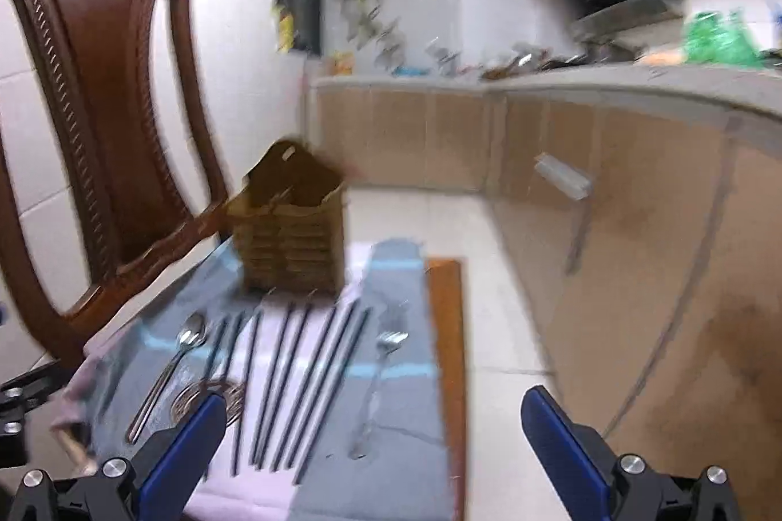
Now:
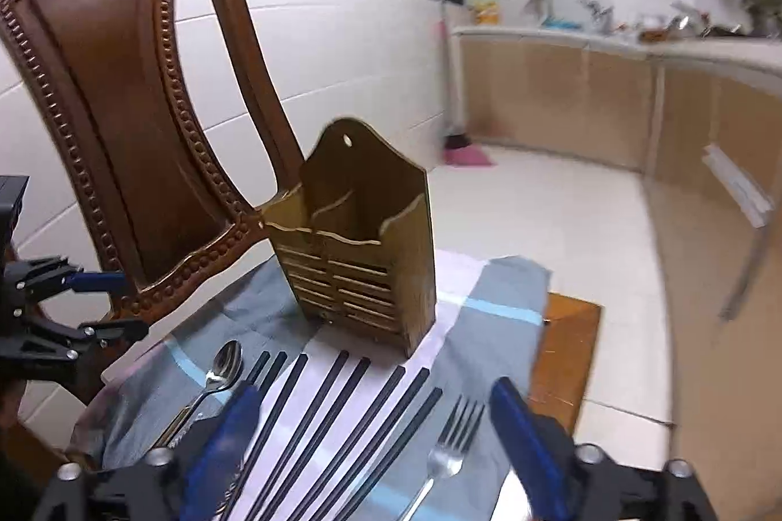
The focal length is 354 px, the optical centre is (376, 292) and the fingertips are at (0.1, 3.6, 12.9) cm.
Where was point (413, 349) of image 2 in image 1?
[338, 296]
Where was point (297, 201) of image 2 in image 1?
[245, 199]
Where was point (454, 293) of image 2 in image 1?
[358, 261]
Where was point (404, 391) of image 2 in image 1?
[344, 314]
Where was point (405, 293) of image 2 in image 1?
[334, 252]
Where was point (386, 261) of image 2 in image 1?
[323, 226]
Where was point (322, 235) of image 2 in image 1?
[276, 214]
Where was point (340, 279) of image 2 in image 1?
[287, 247]
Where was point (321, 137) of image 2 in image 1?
[266, 152]
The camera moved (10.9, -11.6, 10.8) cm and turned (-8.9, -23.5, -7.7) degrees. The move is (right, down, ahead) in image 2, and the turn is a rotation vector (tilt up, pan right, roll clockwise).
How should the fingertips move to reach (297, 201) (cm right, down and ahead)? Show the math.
Match in image 1: (245, 199)
Lens distortion: too large to triangulate
Depth by eye ≈ 33.6 cm
Right of the camera ≈ -7.8 cm
Down from the camera ≈ -9.0 cm
From the fingertips = (right, down, depth) - fingertips = (-7.8, -9.0, 33.6) - (0.1, 3.6, 12.9) = (-7.9, -12.6, 20.7) cm
Between the fingers? no
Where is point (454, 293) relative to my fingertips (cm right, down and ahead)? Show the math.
Match in image 1: (358, 261)
Lens distortion: small
With the camera's turn undone = (358, 261) rotated by (8.9, 23.5, 7.7) degrees = (519, 208)
Disparity in y = 208 - 293 = -85 px
Pixels from centre = 208 - 292 = -84 px
Depth = (focal length · move down - pixels from centre · move ahead) / disparity = (354 · (-11.6) - (-84) · 10.8) / (-85) = (-4106.4 - (-907.2)) / (-85) = -3199.2 / (-85) = 37.6 cm
Right of the camera = (x - centre x) · depth / focal length = (454 - 376) · 37.6 / 354 = 8.3 cm
Down from the camera = (y - centre y) · depth / focal length = (293 - 292) · 37.6 / 354 = 0.1 cm
From the fingertips = (right, down, depth) - fingertips = (8.3, 0.1, 37.6) - (0.1, 3.6, 12.9) = (8.2, -3.5, 24.7) cm
Between the fingers? no
